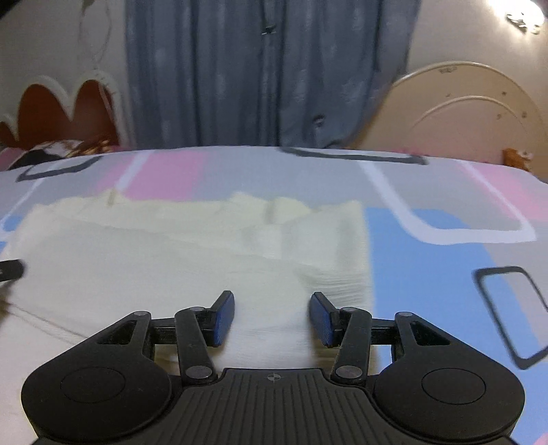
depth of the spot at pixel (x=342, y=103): 97.7 cm
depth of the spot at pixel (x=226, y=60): 92.3 cm
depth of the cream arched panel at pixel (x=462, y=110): 98.3 cm
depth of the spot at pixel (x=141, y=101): 99.4 cm
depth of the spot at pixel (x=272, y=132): 112.3 cm
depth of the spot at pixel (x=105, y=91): 96.0 cm
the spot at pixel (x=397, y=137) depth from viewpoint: 112.5 cm
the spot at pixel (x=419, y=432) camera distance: 3.3 cm
